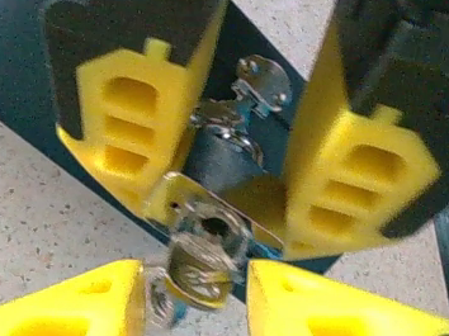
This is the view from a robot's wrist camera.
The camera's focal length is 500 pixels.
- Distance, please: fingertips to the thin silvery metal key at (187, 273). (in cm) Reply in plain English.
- roughly 1 cm
